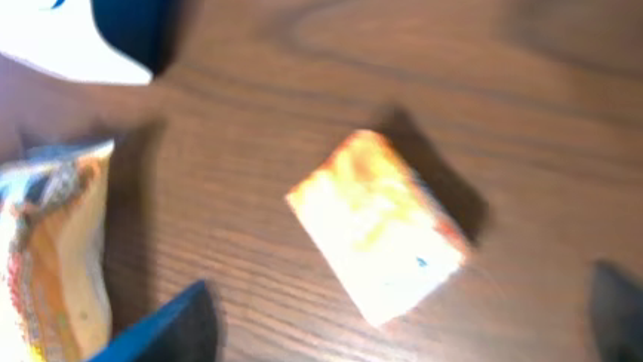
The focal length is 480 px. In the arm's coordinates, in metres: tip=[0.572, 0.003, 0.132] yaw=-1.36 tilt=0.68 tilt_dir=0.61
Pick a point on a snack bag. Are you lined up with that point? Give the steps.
Snack bag: at (24, 211)
Going straight down, the gripper lands at: (480, 266)
Offset right in the image ~ -0.220 m
Offset up in the image ~ 0.024 m
Image right, in the arm's axes = (cos(yaw), sin(yaw)) = (cos(-1.36), sin(-1.36)) = (0.209, -0.978)
Image up, in the arm's axes = (-sin(yaw), cos(yaw)) = (0.978, 0.209)
Move = offset right * image right + offset up * image up = -0.220 * (0.209, -0.978) + 0.024 * (0.978, 0.209) = (-0.023, 0.220) m
New position = tip + move = (0.572, 0.003) + (-0.023, 0.220) = (0.549, 0.223) m
Length of the move = sqrt((-0.023)**2 + 0.220**2) = 0.221 m
Lined up (within 0.02 m)? 0.221 >= 0.02, so no
